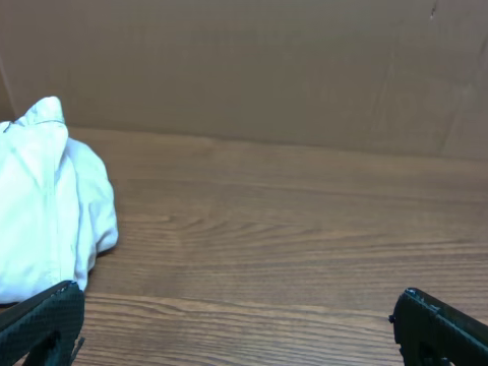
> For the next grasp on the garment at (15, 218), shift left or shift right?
Left
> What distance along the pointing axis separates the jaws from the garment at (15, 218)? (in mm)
164 millimeters
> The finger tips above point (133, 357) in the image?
Yes
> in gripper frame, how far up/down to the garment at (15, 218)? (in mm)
Down by 75 millimeters
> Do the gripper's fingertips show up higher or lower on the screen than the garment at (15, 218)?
Lower
